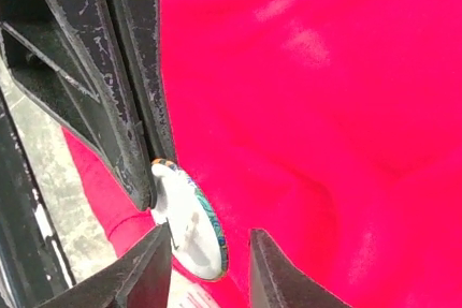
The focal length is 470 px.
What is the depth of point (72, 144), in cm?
39.4
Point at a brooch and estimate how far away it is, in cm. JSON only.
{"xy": [192, 233], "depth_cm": 14.2}
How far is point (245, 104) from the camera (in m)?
0.322
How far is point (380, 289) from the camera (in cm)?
23.8
